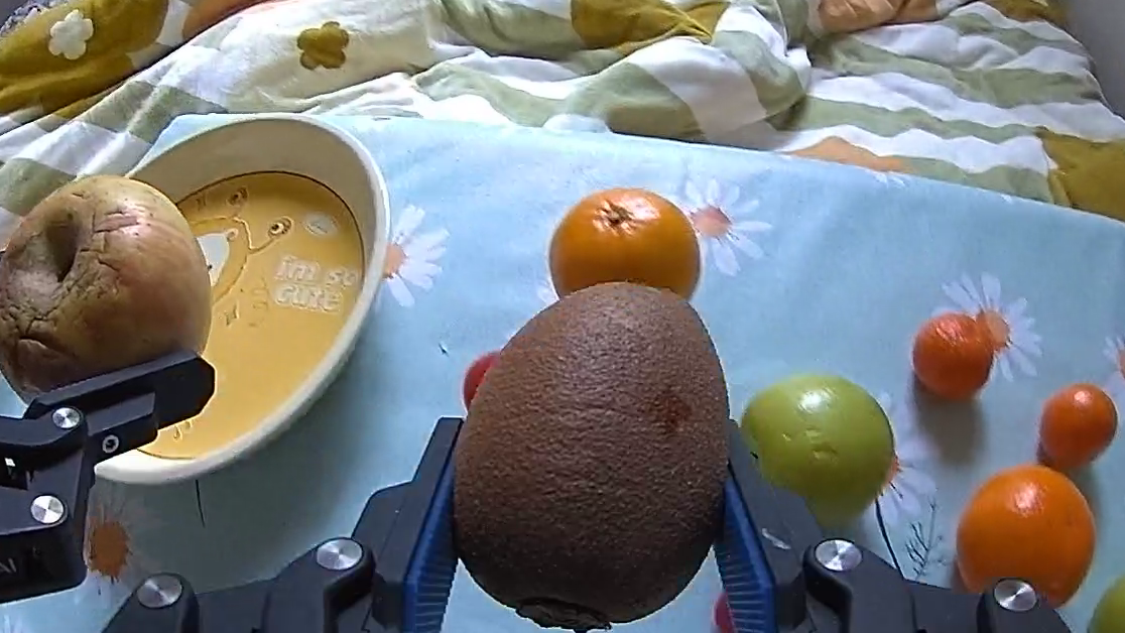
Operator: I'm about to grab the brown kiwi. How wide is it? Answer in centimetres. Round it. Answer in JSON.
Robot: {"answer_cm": 5}
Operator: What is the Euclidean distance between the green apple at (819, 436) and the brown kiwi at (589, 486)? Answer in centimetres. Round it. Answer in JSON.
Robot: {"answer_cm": 11}
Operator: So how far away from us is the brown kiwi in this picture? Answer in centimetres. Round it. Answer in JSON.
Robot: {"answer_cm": 9}
